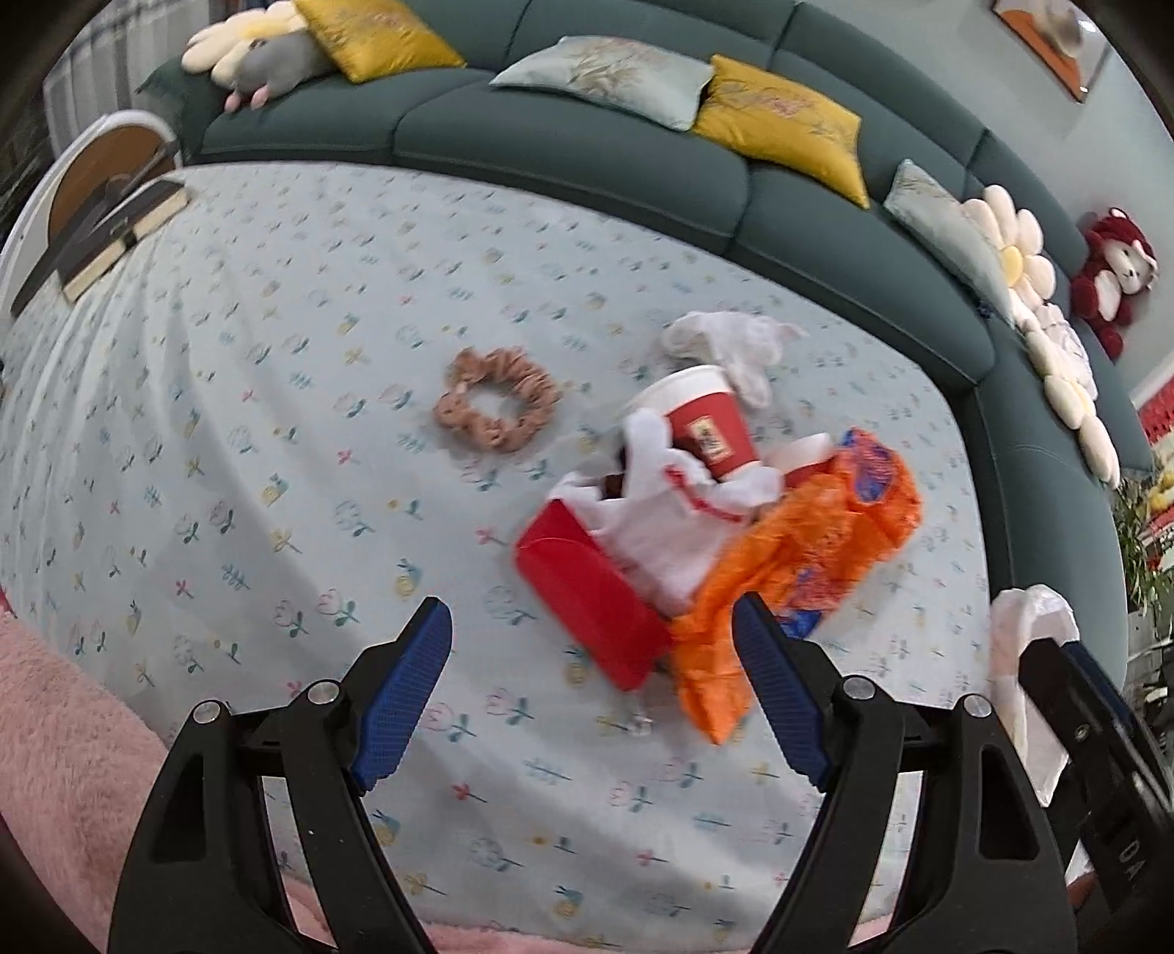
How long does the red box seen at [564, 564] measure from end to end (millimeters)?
90 millimeters.
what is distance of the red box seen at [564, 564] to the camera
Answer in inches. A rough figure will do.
8 inches.
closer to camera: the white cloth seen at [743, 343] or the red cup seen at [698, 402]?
The red cup.
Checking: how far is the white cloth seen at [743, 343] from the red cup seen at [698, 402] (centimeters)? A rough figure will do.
8 centimeters.
